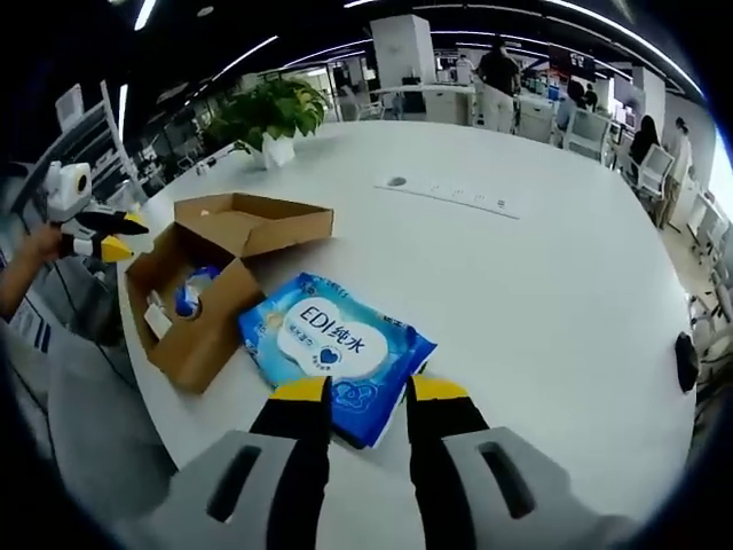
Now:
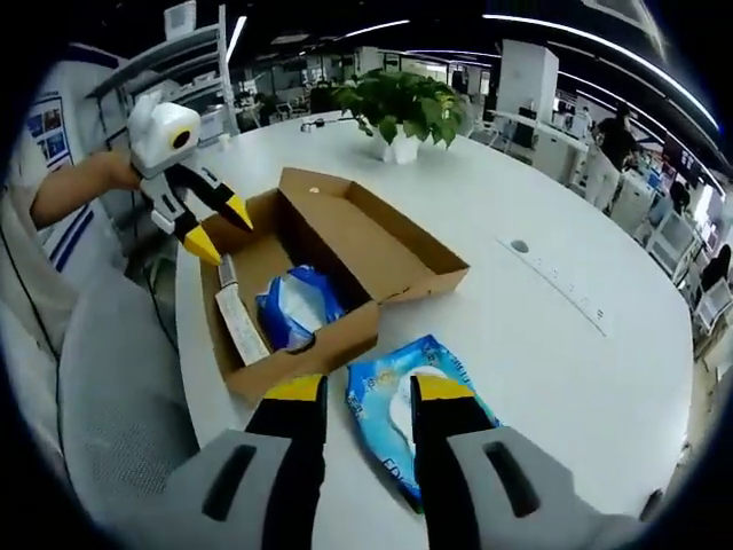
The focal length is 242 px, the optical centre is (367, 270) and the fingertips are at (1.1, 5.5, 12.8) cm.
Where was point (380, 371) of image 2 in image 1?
[266, 315]
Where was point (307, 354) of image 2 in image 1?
[203, 318]
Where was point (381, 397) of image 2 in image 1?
[272, 336]
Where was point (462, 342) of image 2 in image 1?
[347, 273]
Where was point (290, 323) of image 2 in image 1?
[192, 305]
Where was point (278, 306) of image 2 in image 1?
[185, 300]
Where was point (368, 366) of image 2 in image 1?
[253, 313]
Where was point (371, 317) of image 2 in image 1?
[243, 273]
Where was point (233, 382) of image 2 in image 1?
[154, 357]
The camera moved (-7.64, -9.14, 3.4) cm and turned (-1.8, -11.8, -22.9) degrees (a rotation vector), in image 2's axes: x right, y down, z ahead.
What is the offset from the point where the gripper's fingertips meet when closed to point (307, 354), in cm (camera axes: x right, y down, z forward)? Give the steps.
Match in image 1: (203, 318)
Lens distortion: too large to triangulate
Depth ≈ 20.1 cm
Right of the camera ≈ -5.4 cm
Down from the camera ≈ 7.4 cm
Offset = (right, down, depth) - fingertips = (-5.4, 7.4, 20.1) - (1.1, 5.5, 12.8) = (-6.5, 1.9, 7.3) cm
Between the fingers? no
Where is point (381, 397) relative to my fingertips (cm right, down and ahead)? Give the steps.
Match in image 1: (272, 336)
Lens distortion: too large to triangulate
Depth ≈ 19.9 cm
Right of the camera ≈ 1.3 cm
Down from the camera ≈ 11.5 cm
Offset = (right, down, depth) - fingertips = (1.3, 11.5, 19.9) - (1.1, 5.5, 12.8) = (0.2, 6.0, 7.1) cm
Between the fingers? no
